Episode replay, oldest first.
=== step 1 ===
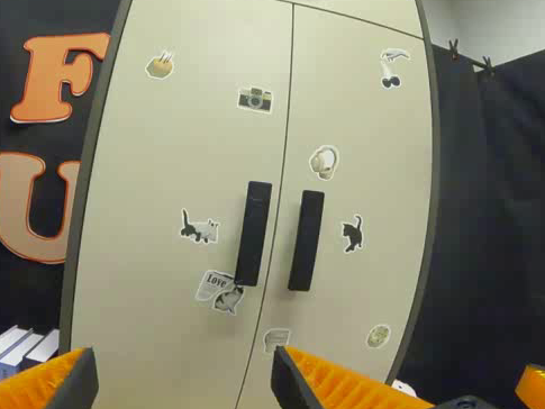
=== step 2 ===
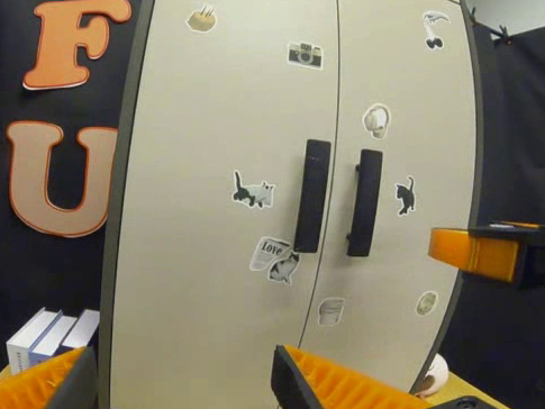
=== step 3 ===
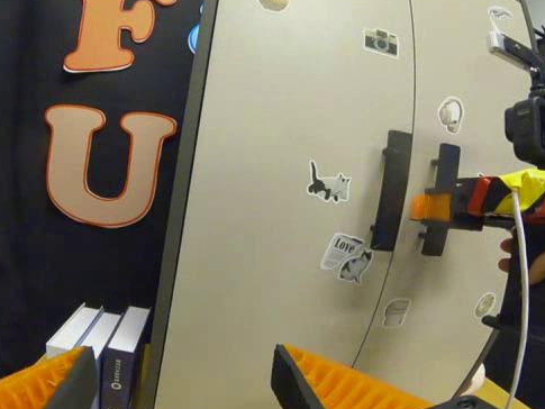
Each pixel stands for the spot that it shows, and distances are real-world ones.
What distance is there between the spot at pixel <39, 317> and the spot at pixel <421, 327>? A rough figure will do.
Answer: It comes to 969 mm.
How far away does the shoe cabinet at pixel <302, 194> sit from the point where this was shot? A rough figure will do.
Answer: Somewhere near 410 mm.
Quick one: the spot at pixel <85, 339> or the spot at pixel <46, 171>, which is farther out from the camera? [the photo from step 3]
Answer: I think the spot at pixel <46, 171>.
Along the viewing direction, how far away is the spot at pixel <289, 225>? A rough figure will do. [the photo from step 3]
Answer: 412 mm or so.
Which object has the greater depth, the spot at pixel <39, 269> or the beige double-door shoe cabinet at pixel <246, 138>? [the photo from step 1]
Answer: The spot at pixel <39, 269> is the more distant one.
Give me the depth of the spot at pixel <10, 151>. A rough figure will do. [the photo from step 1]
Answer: 780 mm or so.
